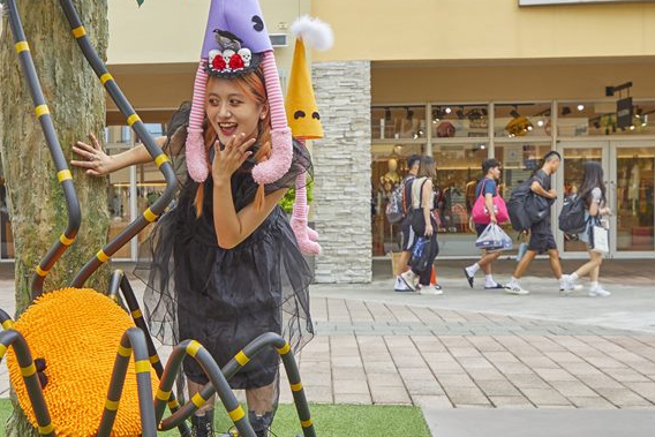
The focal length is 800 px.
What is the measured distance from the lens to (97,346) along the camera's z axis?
258 centimetres

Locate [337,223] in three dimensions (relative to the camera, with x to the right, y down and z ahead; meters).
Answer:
(0.13, 0.08, 12.05)

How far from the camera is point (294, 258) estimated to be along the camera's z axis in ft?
10.8

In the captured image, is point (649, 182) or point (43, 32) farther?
point (649, 182)

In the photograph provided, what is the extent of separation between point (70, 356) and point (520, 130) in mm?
14536

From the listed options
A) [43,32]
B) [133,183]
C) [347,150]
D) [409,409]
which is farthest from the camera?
[133,183]

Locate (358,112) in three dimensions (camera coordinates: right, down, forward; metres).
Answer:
(0.45, -1.60, 12.22)

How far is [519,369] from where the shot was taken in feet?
18.5

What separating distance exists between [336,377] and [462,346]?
5.03 feet

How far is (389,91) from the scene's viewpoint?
622 inches

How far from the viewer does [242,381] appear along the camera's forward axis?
3.06 meters

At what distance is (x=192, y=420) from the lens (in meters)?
3.24

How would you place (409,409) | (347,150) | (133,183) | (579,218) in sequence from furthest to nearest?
1. (133,183)
2. (347,150)
3. (579,218)
4. (409,409)

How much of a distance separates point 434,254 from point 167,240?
24.7 ft

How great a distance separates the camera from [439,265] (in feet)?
48.7

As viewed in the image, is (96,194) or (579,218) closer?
(96,194)

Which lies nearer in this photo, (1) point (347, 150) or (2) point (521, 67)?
(1) point (347, 150)

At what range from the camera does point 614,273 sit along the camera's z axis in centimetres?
1307

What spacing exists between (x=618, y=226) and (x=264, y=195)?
1472cm

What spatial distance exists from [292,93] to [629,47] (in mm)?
10642

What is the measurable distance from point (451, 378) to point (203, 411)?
8.38 feet

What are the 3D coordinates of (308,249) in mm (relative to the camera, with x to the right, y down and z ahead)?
(-82, 130, 3277)

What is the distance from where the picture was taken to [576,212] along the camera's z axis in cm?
976
